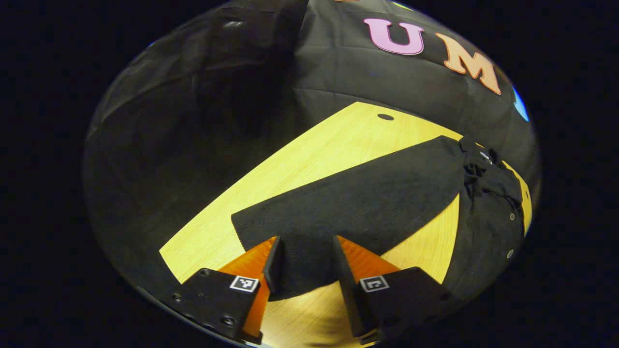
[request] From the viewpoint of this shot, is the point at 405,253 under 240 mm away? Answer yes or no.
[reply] Yes.
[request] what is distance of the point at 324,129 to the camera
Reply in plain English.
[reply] 298 mm from the camera.
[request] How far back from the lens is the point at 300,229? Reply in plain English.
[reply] Its depth is about 137 mm.
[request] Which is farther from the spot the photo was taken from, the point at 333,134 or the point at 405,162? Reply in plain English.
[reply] The point at 333,134 is the farther one.
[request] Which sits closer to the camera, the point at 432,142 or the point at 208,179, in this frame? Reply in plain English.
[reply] The nearer one is the point at 432,142.
